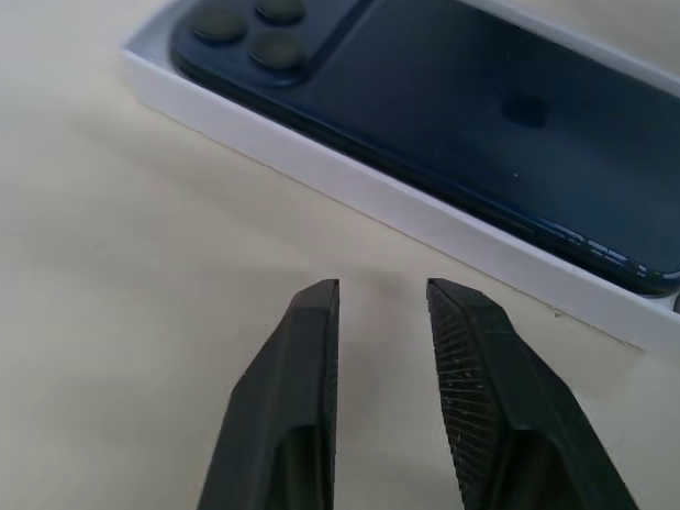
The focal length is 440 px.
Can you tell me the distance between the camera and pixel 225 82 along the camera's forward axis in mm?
109

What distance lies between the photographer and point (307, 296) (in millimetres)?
82

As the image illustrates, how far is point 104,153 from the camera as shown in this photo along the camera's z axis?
118mm

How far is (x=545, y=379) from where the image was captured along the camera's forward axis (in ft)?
0.208

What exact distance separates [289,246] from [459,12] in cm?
9.1

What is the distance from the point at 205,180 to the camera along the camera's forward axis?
4.69 inches

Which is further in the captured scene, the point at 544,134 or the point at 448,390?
the point at 544,134

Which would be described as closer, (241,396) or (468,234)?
(241,396)

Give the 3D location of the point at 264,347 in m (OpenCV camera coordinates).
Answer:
(-0.012, 0.015, 0.071)

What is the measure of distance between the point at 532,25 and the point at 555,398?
0.127 m

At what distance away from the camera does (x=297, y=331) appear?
0.071m

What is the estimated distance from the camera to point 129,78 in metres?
0.123

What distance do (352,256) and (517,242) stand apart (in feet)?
0.134

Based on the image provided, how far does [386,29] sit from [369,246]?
0.064m

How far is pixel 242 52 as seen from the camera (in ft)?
0.370

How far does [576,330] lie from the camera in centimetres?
11.2

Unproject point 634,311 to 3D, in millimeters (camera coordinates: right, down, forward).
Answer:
(70, 13, 101)

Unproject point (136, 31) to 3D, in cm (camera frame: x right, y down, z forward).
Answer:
(-5.7, -6.2, 12.0)

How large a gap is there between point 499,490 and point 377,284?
2.28 inches

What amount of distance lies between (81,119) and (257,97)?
0.054m

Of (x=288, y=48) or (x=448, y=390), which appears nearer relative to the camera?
(x=448, y=390)
